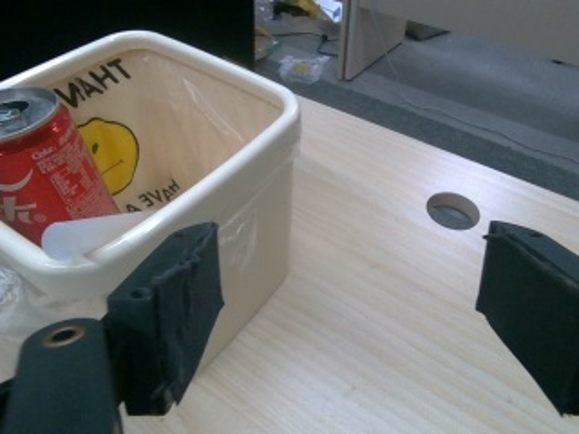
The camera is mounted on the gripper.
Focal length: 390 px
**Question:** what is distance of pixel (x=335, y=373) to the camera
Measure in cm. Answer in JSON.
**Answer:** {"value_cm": 26}

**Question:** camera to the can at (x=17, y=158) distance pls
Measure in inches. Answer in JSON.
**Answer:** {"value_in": 8}

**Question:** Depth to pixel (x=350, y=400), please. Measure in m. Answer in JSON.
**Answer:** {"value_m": 0.25}

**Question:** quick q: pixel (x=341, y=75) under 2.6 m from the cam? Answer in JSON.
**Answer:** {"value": true}

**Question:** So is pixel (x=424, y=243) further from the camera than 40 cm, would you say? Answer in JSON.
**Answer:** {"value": false}

